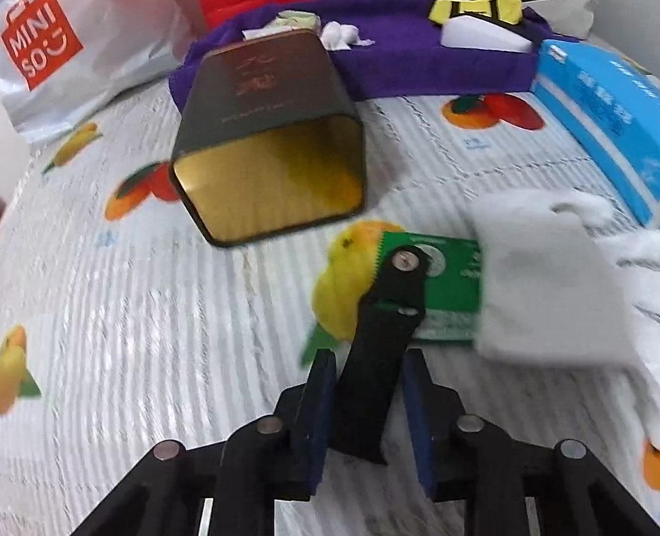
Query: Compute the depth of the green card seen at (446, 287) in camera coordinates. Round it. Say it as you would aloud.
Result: Fourteen centimetres
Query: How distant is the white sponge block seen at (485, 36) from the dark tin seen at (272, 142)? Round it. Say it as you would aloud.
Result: Twenty-five centimetres
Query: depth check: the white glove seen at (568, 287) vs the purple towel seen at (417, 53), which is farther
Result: The purple towel
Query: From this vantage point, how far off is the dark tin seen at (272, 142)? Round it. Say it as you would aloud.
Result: Twelve centimetres
